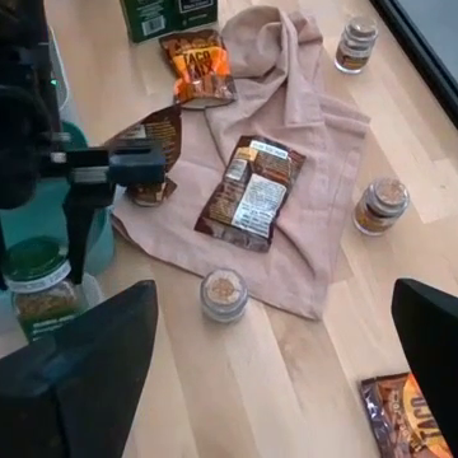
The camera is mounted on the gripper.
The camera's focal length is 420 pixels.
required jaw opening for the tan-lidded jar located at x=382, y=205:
3.9 cm
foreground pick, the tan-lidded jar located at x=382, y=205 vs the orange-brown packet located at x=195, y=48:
the tan-lidded jar
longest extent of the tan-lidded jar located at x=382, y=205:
6.3 cm
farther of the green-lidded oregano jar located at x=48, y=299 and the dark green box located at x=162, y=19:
the dark green box
